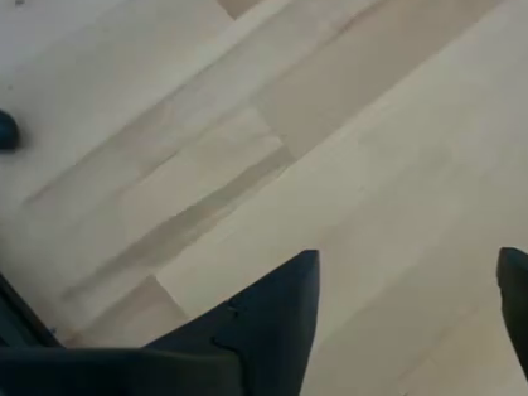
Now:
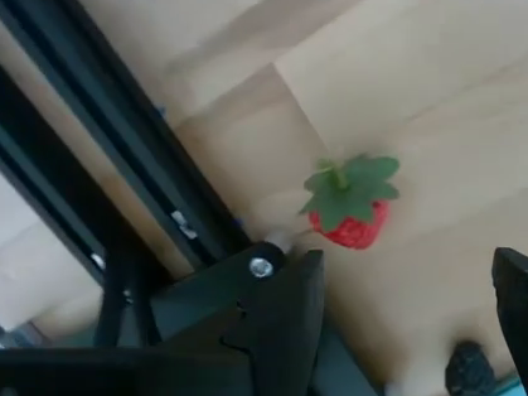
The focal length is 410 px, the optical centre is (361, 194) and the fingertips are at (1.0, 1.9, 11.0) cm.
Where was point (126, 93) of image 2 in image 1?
[25, 320]
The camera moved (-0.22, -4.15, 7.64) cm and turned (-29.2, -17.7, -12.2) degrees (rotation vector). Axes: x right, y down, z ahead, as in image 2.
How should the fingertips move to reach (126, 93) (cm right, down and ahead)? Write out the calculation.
Same point in image 1: (25, 320)
Lens distortion: small
With the camera's turn undone = (25, 320) rotated by (29.2, 17.7, 12.2) degrees = (201, 52)
Parallax in x = 201 - 126 = 75 px
Pixels from centre = 201 - 361 = -160 px
Depth = (focal length * move right - pixels from centre * move ahead) / parallax = (410 * (-0.22) - (-160) * 7.64) / 75 = (-90.2 - (-1222.4)) / 75 = 1132.2 / 75 = 15.1 cm
Right of the camera = (x - centre x) * depth / focal length = (126 - 361) * 15.1 / 410 = -8.7 cm
Down from the camera = (y - centre y) * depth / focal length = (93 - 194) * 15.1 / 410 = -3.7 cm
From the fingertips = (right, down, depth) - fingertips = (-8.7, -3.7, 15.1) - (1.0, 1.9, 11.0) = (-9.7, -5.6, 4.1) cm
If I closed now, would that point be between the fingertips? no
